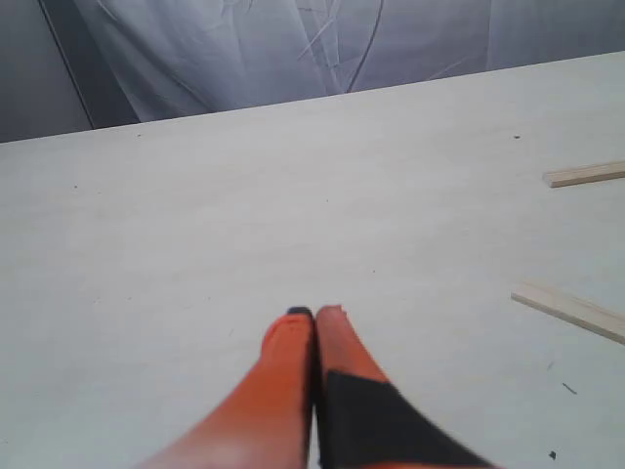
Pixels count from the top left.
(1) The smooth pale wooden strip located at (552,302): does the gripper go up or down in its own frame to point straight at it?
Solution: Down.
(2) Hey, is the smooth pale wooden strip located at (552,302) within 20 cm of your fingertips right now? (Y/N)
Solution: N.
